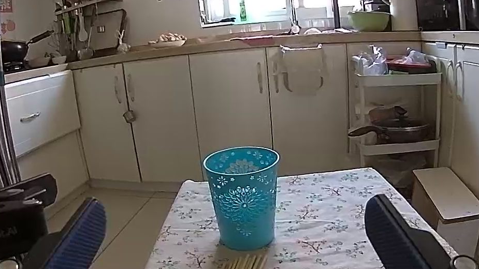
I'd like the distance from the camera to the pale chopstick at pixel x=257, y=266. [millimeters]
479 mm.

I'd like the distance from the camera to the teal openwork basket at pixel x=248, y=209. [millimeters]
502 mm.

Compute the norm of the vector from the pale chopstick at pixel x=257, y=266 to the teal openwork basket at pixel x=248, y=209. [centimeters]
9.7 cm.

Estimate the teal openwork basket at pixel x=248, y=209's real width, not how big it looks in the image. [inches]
4.2 in.

